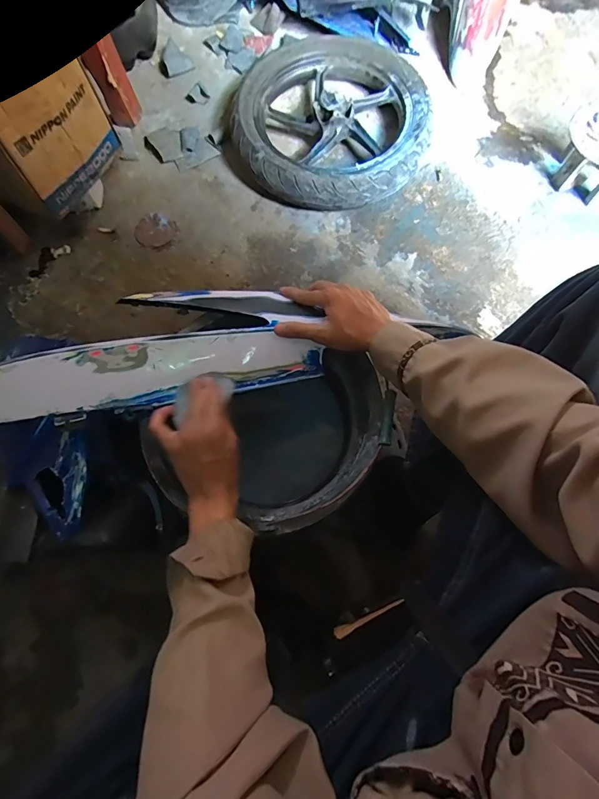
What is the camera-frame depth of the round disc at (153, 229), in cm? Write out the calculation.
Edges: (133, 232), (177, 232)
Actual span parallel to the image plane ≈ 10.3 cm
Span in the image = 177 - 133 = 44 px
Focal length ≈ 390 px
Depth = focal length · actual span / span in the image = 390 · 10.3 / 44 = 91.3 cm
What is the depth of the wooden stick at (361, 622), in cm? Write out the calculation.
Edges: (333, 635), (404, 600)
Actual span parallel to the image plane ≈ 10.7 cm
Span in the image = √((404 - 333)² + (635 - 600)²) = 79 px
Depth = focal length · actual span / span in the image = 390 · 10.7 / 79 = 52.8 cm
